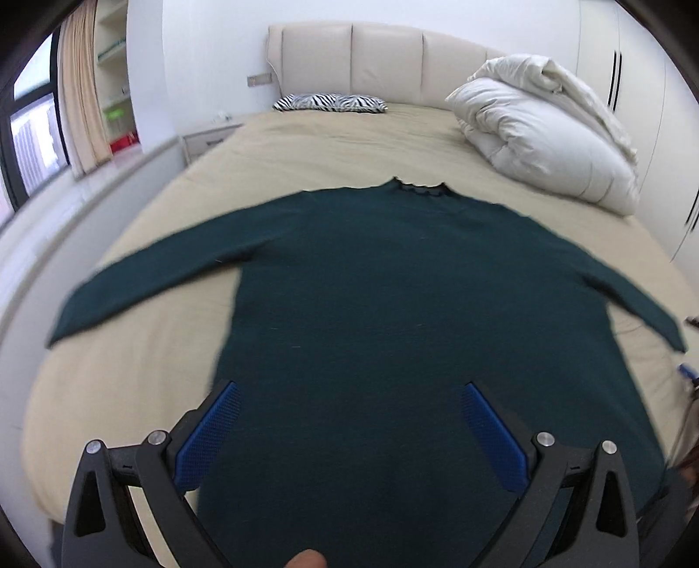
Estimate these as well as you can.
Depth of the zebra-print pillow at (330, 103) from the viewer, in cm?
Roughly 107.6 centimeters from the viewpoint.
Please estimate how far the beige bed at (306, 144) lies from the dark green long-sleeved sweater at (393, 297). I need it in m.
About 0.577 meters, straight-line.
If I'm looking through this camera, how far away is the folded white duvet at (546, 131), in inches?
Roughly 16.0 inches from the viewpoint.
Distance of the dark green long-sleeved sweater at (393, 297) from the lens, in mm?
249 millimeters.
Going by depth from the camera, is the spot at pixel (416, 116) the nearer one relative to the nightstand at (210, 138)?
Yes.
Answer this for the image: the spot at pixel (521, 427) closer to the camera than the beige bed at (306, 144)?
Yes.
